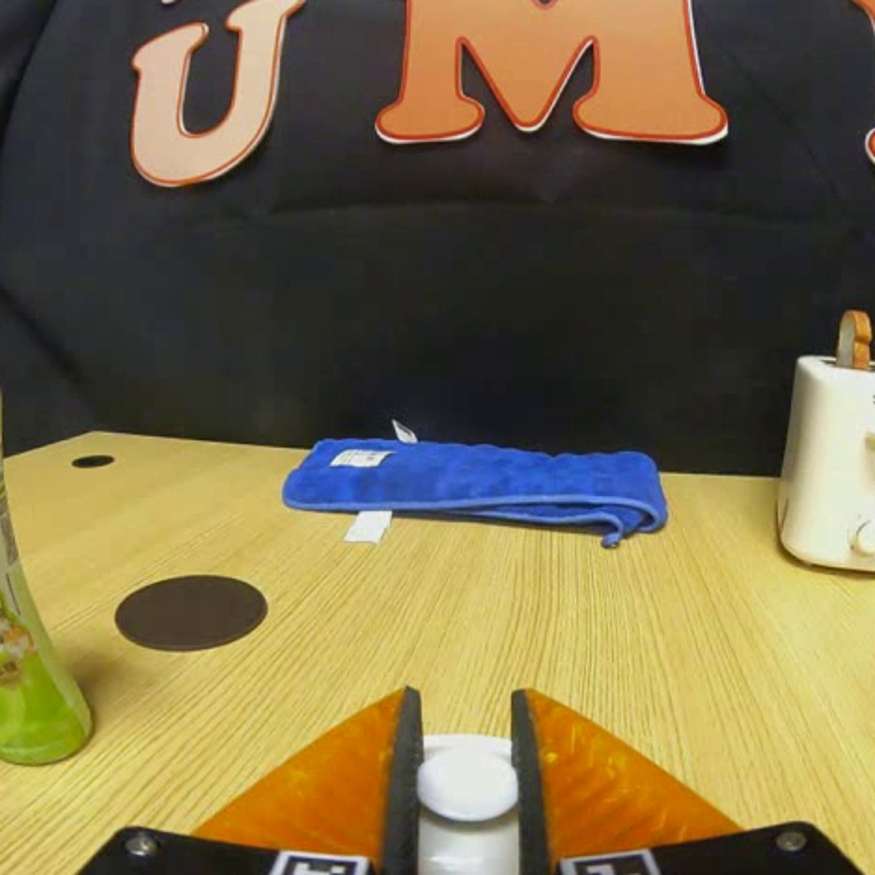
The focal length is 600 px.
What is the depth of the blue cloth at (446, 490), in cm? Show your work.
Physical size ≈ 35.7 cm
Edge pixels: (286, 482), (664, 502)
Size in pixels = sqrt((664 - 286)^2 + (502 - 482)^2) = 379 px
Depth = focal length * physical size / size in pixels = 600 * 35.7 / 379 = 56.5 cm
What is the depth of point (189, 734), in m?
0.211
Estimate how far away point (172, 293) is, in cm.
72.7
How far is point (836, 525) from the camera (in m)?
0.368
